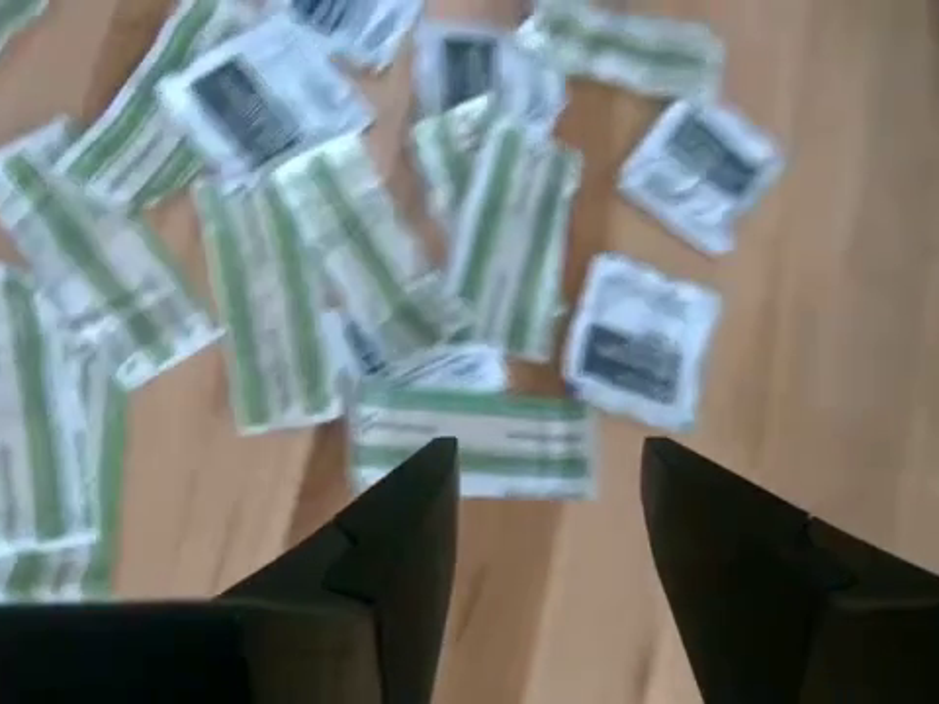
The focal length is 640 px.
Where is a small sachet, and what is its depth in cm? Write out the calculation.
Position in the image: (646, 321)
Edges: (620, 413), (665, 275)
Span in pixels = √((665 - 620)² + (413 - 275)²) = 145 px
Physical span ≈ 5.5 cm
Distance from the camera = focal length · physical span / span in pixels = 640 · 5.5 / 145 = 24.3 cm
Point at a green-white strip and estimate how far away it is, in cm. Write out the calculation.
Position in the image: (267, 282)
Edges: (248, 188), (292, 424)
Span in pixels = √((292 - 248)² + (424 - 188)²) = 240 px
Physical span ≈ 8.1 cm
Distance from the camera = focal length · physical span / span in pixels = 640 · 8.1 / 240 = 21.6 cm
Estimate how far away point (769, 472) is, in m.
0.237
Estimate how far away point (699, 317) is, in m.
0.238
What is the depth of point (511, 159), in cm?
22.9
